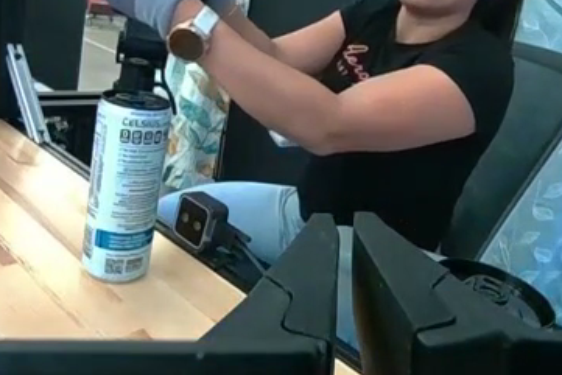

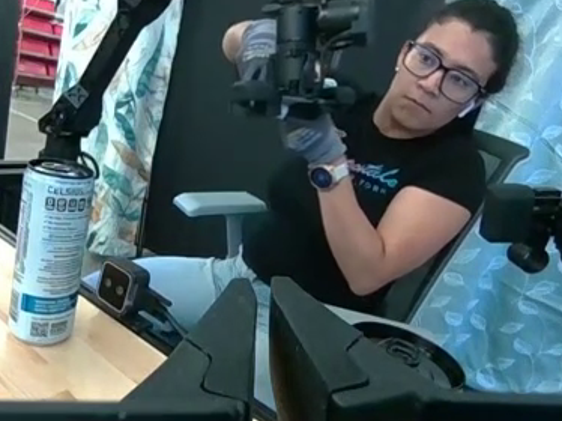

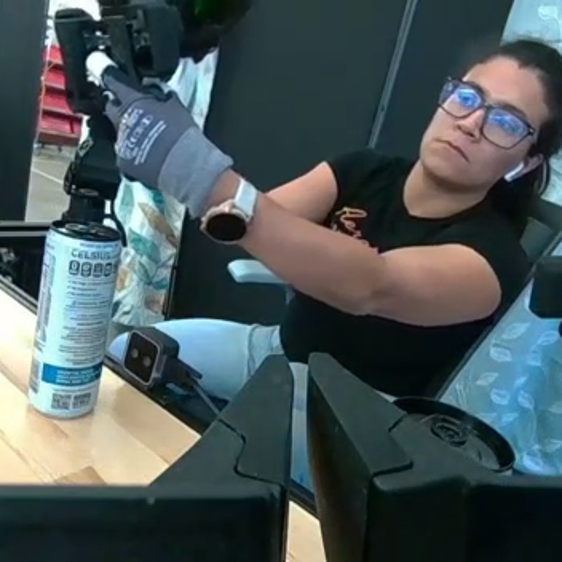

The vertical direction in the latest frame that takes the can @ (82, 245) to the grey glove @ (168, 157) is up.
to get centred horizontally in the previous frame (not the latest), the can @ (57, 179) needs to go right.
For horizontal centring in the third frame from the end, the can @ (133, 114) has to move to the right.
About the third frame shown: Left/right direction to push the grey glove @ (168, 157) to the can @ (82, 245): left.
